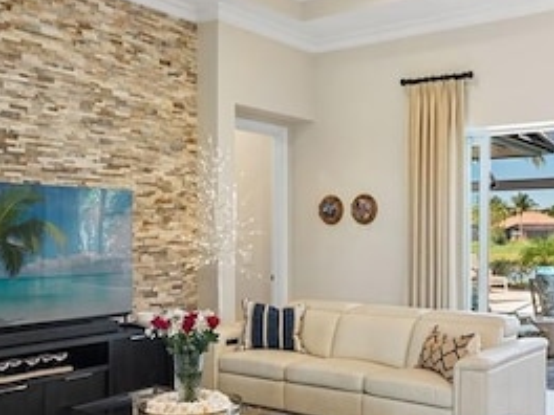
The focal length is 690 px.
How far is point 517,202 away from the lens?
7.98 m

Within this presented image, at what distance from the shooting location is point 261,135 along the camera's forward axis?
26.0 ft

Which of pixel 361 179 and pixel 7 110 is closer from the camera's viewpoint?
pixel 7 110

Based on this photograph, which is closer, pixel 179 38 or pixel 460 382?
pixel 460 382

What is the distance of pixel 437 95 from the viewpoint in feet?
19.8

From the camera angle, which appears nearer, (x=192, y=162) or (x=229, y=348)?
(x=229, y=348)

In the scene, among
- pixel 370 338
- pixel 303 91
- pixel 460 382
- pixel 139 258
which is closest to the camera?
pixel 460 382

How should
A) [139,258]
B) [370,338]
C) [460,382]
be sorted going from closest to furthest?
[460,382] < [370,338] < [139,258]

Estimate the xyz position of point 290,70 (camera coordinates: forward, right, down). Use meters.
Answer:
(6.84, 0.16, -1.33)

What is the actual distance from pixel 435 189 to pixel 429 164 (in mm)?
236

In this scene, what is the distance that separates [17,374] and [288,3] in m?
3.83

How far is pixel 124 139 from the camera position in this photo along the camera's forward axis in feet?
19.0

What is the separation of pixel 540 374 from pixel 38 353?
335 cm

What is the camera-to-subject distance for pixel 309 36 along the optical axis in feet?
22.4

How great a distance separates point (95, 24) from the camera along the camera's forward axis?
5607 millimetres

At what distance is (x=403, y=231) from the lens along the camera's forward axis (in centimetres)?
633

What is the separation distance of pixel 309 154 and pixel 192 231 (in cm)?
159

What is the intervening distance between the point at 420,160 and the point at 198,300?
235cm

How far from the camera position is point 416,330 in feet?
15.4

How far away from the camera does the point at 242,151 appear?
833 centimetres

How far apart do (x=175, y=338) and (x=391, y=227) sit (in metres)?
3.30

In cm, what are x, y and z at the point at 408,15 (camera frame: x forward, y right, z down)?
(610, 119, -170)

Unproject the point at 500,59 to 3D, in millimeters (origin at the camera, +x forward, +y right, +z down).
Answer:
(5762, 1924, -1261)
